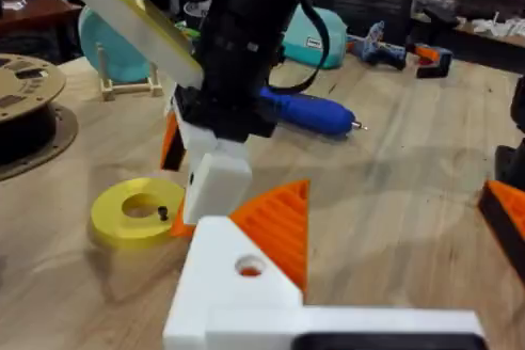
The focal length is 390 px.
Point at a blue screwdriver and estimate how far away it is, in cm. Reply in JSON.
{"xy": [316, 113], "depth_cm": 53.9}
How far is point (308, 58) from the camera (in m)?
0.769
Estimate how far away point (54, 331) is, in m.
0.285
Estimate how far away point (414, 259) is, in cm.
38.3
